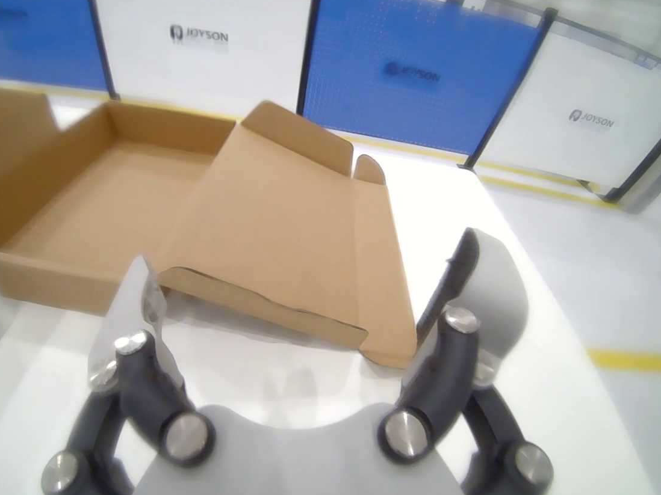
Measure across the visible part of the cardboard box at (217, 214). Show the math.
Real size ≈ 48.6 cm
Edge pixels: (3, 176), (398, 246)
Size in the image = sqrt((398 - 3)^2 + (246 - 176)^2) = 401 px
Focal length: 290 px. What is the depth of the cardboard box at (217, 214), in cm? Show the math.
Distance from the camera = focal length * real size / size in the image = 290 * 48.6 / 401 = 35.1 cm
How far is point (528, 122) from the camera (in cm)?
223.7
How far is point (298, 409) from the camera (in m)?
0.245
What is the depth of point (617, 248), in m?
2.065
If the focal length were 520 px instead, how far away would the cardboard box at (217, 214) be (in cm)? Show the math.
Distance from the camera = focal length * real size / size in the image = 520 * 48.6 / 401 = 63.0 cm
